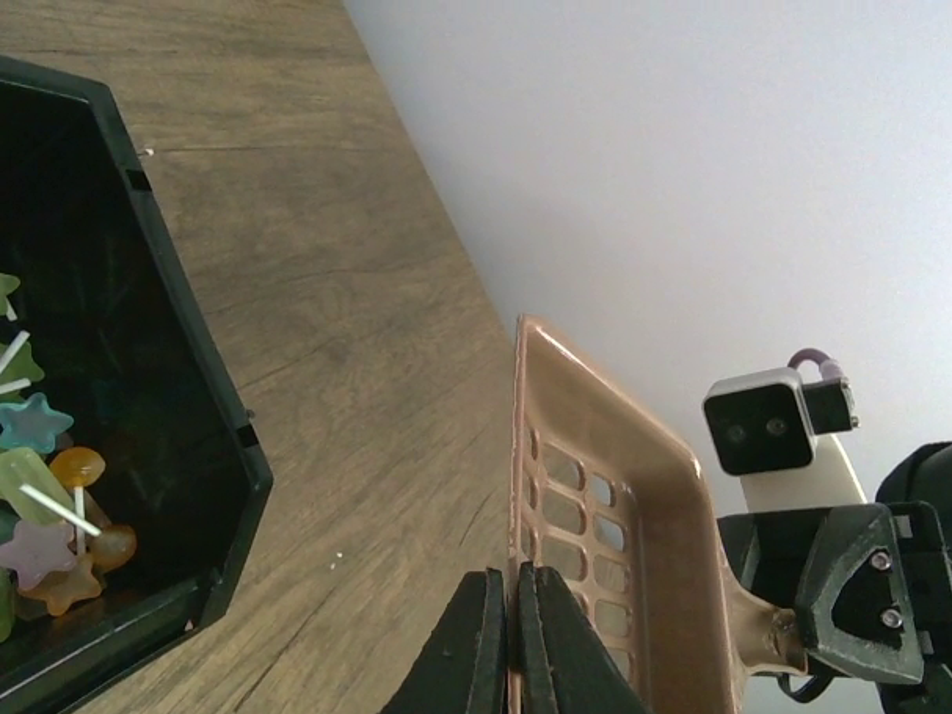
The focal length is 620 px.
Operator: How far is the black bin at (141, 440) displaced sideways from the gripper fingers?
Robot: 12.9 centimetres to the left
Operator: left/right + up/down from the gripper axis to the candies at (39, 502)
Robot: 15.0 centimetres to the left, then 4.5 centimetres down
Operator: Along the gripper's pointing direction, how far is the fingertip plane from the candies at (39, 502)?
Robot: ~8.7 centimetres
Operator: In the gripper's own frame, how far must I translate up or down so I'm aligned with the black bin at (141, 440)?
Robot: 3.7 centimetres down
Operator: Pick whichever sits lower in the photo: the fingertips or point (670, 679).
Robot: point (670, 679)
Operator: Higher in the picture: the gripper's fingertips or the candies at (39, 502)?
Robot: the candies at (39, 502)
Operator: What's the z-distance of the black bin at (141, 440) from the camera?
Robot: ~21.3 centimetres
